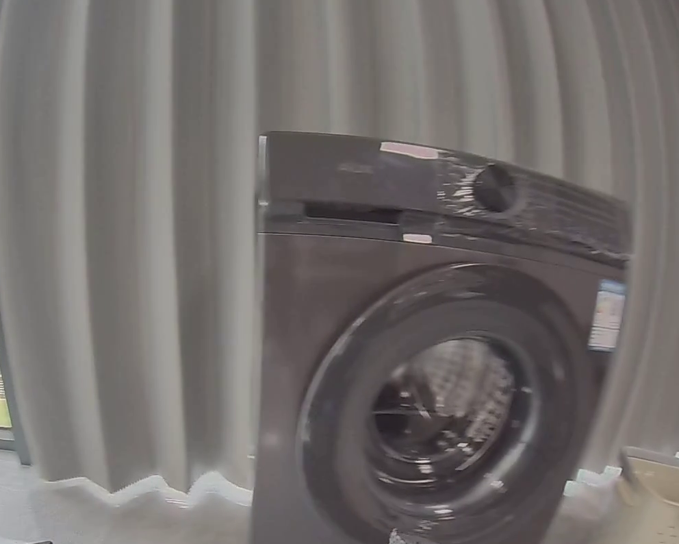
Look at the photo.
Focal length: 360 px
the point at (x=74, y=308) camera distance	27.2 in
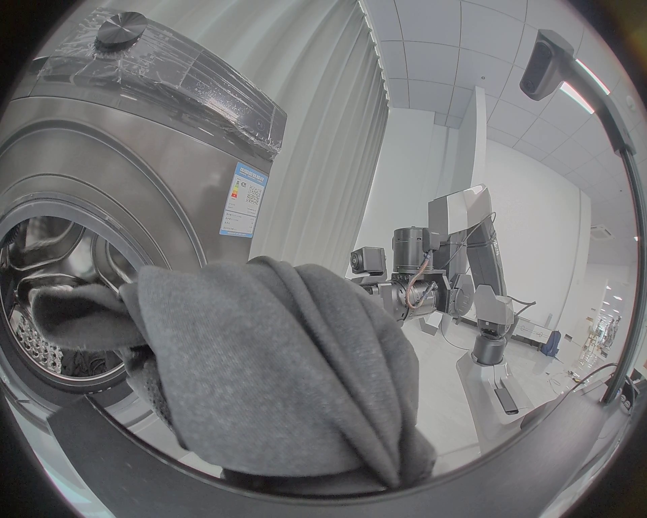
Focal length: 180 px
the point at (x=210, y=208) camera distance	8.2 in
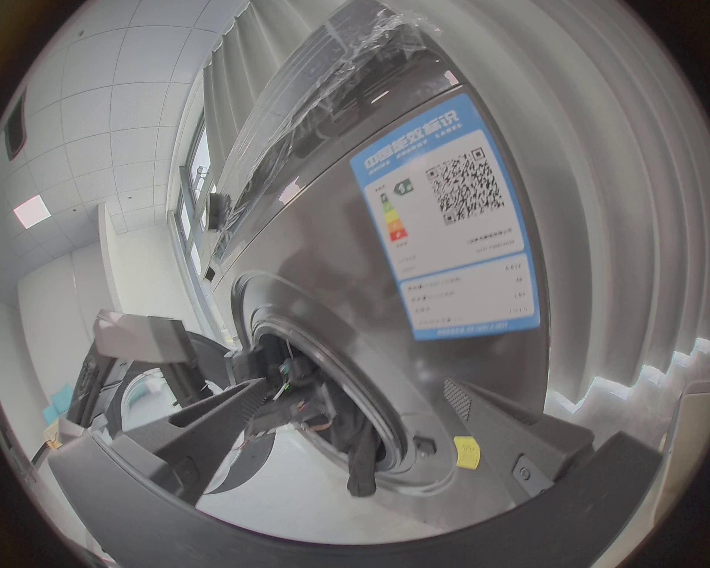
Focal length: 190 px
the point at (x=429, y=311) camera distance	3.8 in
